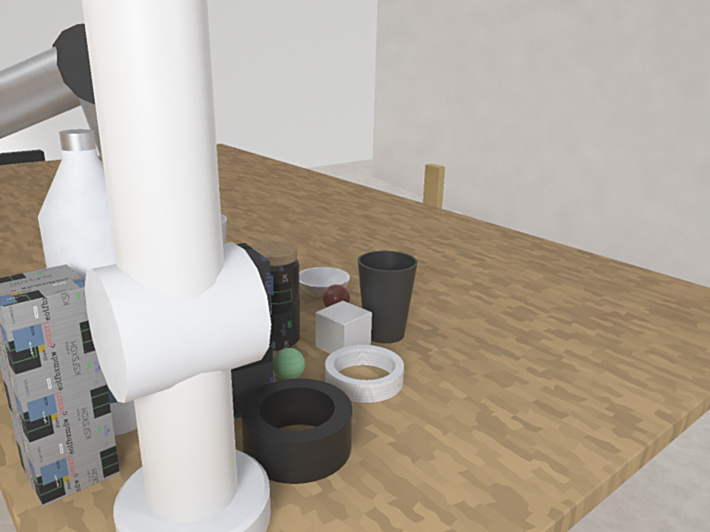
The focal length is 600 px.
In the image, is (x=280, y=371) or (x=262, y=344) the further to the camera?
(x=280, y=371)

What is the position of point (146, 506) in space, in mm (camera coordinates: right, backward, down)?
(-171, -494, 198)

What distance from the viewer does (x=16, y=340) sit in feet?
1.580

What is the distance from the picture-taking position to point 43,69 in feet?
2.046

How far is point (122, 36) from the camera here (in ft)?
1.151

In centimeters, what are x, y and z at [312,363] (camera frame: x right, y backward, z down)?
(-5.5, -78.3, 12.8)

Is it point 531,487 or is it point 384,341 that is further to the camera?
point 384,341

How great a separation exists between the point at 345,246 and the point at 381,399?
559 millimetres

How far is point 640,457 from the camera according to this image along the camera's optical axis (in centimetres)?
63.4

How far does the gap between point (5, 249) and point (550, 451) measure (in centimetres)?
105.5

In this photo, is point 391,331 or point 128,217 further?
point 391,331

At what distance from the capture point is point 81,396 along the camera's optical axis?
0.532 m

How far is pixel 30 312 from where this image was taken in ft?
1.584

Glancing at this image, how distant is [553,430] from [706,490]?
5.280 ft

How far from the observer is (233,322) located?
16.93 inches

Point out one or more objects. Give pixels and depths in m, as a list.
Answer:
- ball [335, 295]: 0.908 m
- bowl [321, 279]: 1.025 m

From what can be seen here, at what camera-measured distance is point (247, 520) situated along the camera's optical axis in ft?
1.585

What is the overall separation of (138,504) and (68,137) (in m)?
0.330
